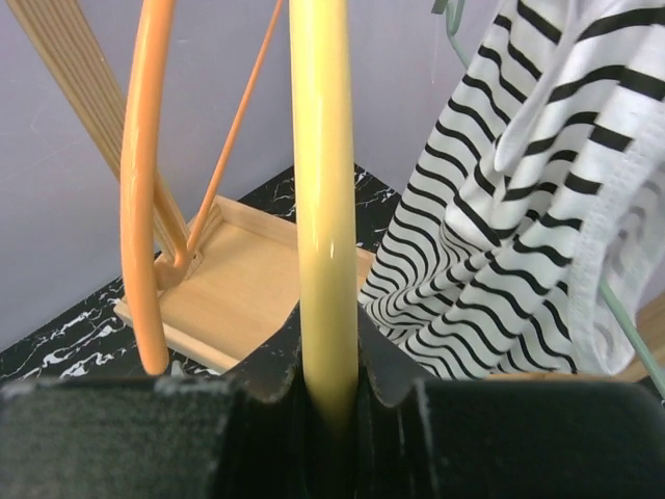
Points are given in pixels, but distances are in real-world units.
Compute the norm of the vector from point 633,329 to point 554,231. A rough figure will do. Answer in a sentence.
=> As the crow flies, point 633,329 to point 554,231 is 3 inches.
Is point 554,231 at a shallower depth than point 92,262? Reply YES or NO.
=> YES
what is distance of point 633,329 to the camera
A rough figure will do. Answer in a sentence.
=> Along the camera's viewing axis, point 633,329 is 8 inches out.
